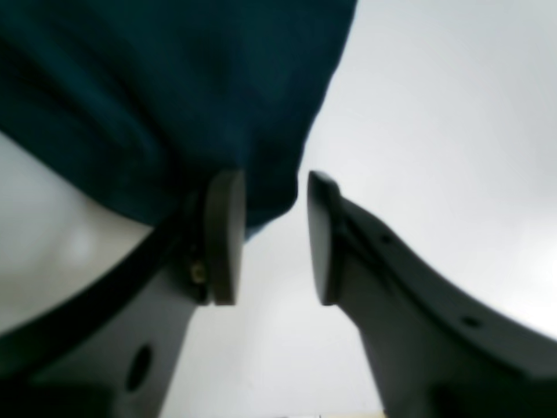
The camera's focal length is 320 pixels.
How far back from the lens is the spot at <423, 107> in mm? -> That's 203 mm.
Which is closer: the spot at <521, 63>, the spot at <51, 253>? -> The spot at <51, 253> is closer to the camera.
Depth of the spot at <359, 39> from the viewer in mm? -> Approximately 181 mm.
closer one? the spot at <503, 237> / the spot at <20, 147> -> It looks like the spot at <20, 147> is nearer.
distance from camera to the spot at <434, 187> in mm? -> Estimated at 214 mm.
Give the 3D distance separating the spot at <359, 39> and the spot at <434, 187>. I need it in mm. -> About 106 mm.
